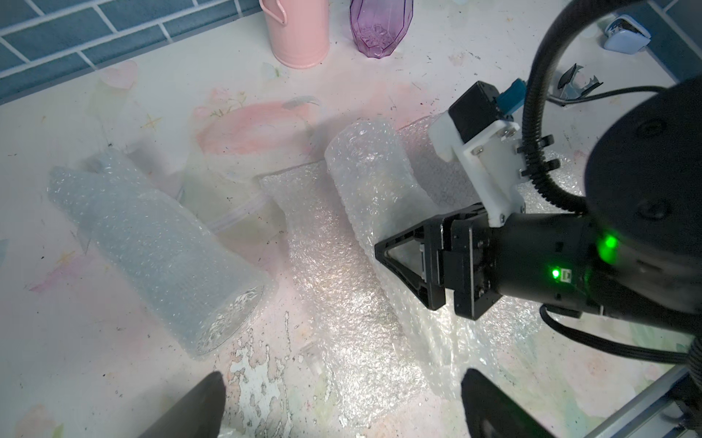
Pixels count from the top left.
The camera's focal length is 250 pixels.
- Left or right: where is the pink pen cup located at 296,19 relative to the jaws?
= left
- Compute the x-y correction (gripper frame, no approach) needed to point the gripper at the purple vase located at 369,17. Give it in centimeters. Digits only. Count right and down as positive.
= [4, -19]
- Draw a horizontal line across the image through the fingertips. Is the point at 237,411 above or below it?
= below
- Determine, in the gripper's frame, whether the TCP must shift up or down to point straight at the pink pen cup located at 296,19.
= up
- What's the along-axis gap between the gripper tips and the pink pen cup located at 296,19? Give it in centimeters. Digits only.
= 33
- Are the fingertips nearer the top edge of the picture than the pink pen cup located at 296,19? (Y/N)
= N
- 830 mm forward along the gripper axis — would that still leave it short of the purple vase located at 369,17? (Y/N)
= N
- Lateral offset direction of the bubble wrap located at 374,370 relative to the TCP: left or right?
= right
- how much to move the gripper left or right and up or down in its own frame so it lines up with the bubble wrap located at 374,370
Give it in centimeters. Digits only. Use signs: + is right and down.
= [4, 17]
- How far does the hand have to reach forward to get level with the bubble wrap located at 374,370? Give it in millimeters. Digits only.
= 126
